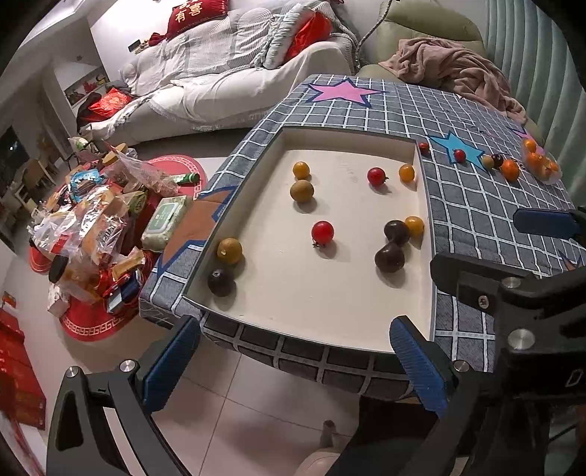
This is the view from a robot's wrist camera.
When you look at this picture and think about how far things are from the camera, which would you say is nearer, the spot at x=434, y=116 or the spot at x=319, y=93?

The spot at x=434, y=116.

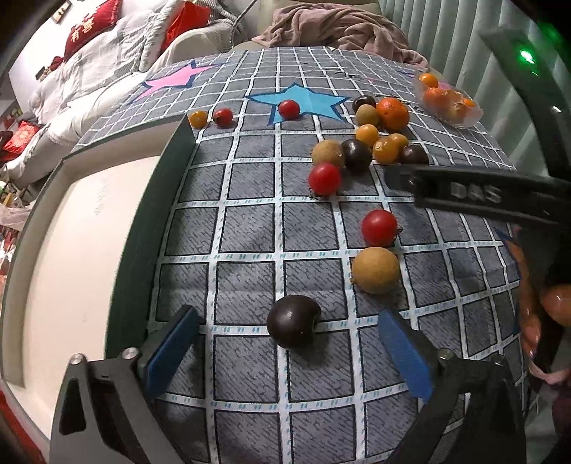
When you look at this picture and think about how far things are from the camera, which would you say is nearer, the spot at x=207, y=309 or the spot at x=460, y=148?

The spot at x=207, y=309.

